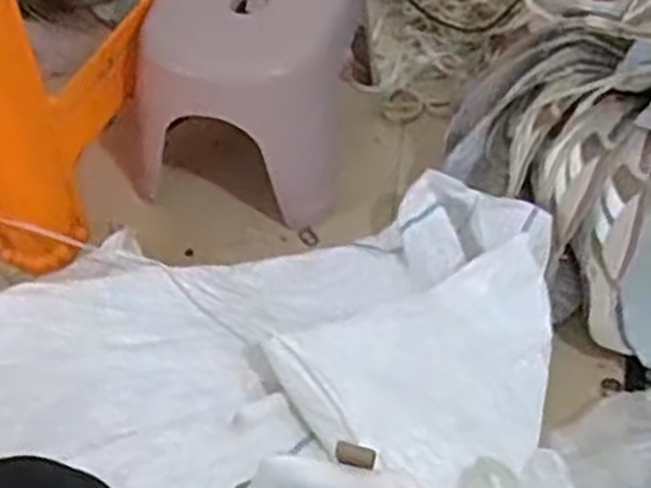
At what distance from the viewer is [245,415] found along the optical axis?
0.766 meters

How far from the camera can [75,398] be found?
0.748 m

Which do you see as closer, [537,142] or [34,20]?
[537,142]

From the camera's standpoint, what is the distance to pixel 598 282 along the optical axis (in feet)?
2.798

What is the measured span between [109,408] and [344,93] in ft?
1.702

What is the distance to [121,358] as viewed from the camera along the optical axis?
0.775 m

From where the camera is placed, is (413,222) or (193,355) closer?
(193,355)

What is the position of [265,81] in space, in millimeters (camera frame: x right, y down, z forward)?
(-64, -171, 970)

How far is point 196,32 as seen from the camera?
96.7 centimetres

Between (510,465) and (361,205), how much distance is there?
0.359m

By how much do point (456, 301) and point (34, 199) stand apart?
434 millimetres

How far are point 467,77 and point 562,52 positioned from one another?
17.3cm

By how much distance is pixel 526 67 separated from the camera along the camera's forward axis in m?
0.978

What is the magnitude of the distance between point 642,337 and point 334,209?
0.338 meters

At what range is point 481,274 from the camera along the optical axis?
846 millimetres

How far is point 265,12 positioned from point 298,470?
68.6cm

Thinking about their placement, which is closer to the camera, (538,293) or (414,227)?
(538,293)

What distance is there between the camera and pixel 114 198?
3.164 ft

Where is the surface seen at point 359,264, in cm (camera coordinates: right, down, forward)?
(3.4, 2.1, 93.3)

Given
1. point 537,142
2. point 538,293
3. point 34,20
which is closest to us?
point 538,293

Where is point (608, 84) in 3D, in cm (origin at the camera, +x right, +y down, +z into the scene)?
(25.5, -14.4, 85.6)

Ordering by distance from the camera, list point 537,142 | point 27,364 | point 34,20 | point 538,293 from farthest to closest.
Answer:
point 34,20 > point 537,142 > point 538,293 > point 27,364

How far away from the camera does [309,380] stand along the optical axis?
0.789 m
